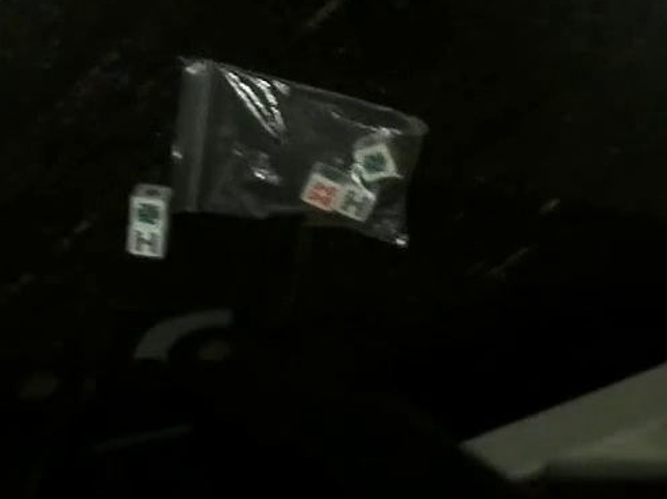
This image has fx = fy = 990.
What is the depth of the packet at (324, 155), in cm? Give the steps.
Physical span ≈ 11.6 cm
Endpoints: (174, 133), (413, 169)
Apparent span = √((413 - 174)² + (169 - 133)²) = 242 px
Depth = focal length × physical span / apparent span = 990 × 11.6 / 242 = 47.5 cm
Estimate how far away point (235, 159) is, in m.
0.479
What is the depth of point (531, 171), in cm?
47.7
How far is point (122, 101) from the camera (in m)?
0.473
